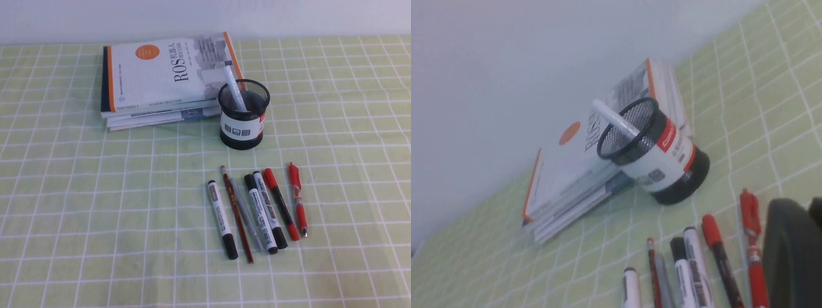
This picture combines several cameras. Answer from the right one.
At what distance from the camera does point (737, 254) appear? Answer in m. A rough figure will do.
0.41 metres
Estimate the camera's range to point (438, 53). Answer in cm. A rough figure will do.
83 centimetres
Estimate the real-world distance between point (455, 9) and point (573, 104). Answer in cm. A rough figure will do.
26 centimetres
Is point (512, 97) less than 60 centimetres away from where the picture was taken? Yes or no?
no
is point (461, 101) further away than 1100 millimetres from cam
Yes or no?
no
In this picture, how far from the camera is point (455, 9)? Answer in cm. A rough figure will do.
78 centimetres
